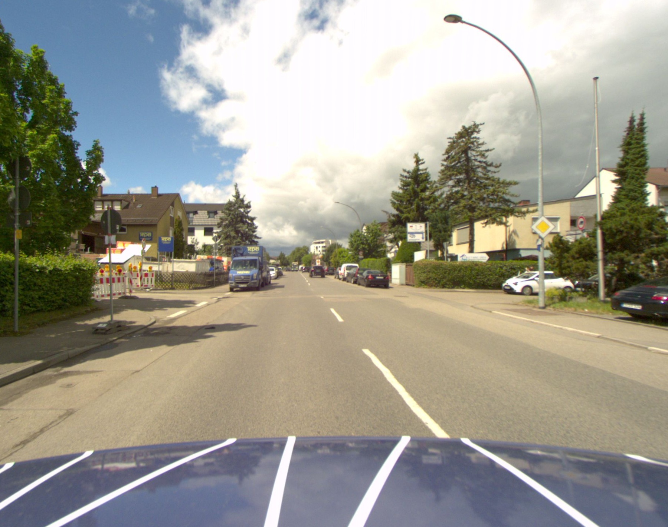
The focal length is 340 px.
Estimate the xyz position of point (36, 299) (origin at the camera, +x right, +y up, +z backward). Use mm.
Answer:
(-7667, -917, -7755)

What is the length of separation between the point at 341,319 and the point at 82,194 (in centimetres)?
1044

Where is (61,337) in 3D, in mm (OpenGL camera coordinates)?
(-6423, -1733, -7166)

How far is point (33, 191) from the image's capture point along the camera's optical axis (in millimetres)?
9724

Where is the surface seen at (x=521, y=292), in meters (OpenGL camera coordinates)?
(10.62, -1.72, -21.13)

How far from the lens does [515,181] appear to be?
25519 millimetres

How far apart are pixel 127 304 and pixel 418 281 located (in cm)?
1833

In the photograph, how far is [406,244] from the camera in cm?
2943

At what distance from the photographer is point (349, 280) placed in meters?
32.1

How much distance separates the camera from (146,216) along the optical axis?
3602 cm

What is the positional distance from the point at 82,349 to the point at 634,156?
3261 centimetres

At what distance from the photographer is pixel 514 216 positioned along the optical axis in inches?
1174

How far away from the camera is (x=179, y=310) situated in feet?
40.8

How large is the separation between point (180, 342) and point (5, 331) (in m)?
4.01

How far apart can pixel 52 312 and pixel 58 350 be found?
341 centimetres

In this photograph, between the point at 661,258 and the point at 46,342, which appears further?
the point at 661,258

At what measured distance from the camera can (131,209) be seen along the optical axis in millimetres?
37441

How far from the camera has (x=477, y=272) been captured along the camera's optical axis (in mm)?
23993

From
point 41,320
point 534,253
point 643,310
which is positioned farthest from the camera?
point 534,253

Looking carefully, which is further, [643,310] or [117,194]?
[117,194]

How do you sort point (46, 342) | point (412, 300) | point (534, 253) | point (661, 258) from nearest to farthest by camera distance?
point (46, 342) < point (661, 258) < point (412, 300) < point (534, 253)

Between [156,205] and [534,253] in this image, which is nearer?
[534,253]

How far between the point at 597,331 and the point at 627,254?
4.80 m
